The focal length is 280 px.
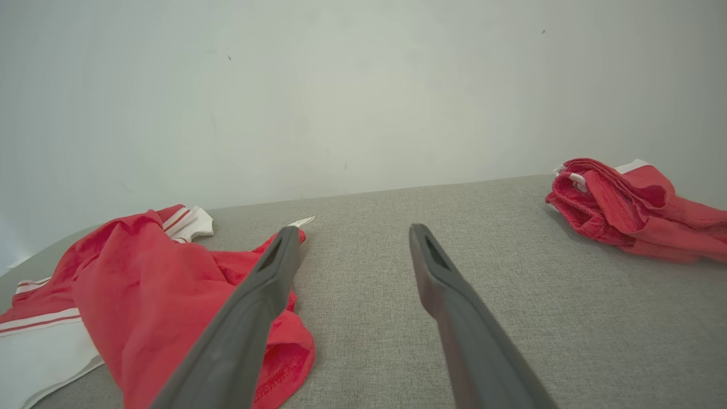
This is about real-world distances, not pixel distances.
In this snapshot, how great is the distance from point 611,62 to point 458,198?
404mm

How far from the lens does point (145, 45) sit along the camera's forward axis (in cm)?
53.4

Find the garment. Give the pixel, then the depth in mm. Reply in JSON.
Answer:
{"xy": [142, 296], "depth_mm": 237}

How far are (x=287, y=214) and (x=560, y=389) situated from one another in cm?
36.5

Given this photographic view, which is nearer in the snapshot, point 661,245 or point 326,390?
point 326,390

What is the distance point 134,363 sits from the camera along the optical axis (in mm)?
188

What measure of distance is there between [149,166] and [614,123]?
3.308 ft

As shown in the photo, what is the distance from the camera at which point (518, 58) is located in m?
0.484

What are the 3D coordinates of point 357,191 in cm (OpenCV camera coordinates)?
(-1.5, -7.7, 63.3)

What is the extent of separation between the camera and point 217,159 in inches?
24.76

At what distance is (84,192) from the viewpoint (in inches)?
27.96

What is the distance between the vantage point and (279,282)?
3.42 inches

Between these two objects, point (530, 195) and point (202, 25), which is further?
point (202, 25)

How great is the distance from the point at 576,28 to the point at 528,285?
1.630 ft

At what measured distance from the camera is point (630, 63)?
1.526 ft

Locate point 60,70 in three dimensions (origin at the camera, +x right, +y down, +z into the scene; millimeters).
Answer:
(-673, -343, 570)

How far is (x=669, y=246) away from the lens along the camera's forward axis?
218mm
